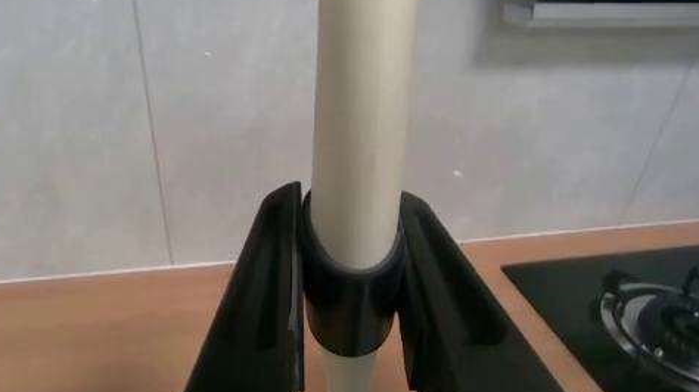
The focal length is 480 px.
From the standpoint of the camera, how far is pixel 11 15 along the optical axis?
0.49 meters

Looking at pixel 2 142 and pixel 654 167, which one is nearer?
pixel 2 142

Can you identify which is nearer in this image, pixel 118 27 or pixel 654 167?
pixel 118 27

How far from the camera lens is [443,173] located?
2.249ft

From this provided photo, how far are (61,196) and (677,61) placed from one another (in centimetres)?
84.9

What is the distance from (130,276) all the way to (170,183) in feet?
0.47

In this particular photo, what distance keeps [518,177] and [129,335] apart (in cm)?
57.5

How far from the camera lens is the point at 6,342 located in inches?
20.28

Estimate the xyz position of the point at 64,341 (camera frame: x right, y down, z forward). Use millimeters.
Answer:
(-338, 171, 530)

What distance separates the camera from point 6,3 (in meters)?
0.48

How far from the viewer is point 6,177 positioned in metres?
0.57

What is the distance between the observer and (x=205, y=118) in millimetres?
609

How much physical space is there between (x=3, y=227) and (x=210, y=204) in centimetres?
27.8

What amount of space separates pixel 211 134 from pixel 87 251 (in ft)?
0.82

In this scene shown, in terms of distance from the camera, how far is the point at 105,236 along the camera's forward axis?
64.4 centimetres

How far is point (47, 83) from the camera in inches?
20.97

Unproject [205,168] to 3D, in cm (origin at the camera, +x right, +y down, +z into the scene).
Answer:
(-19.8, -3.8, 64.9)

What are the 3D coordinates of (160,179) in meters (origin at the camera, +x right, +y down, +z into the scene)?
(-0.257, -0.023, 0.634)

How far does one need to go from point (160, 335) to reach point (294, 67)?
14.48 inches

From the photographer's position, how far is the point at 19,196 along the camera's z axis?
59.1 centimetres
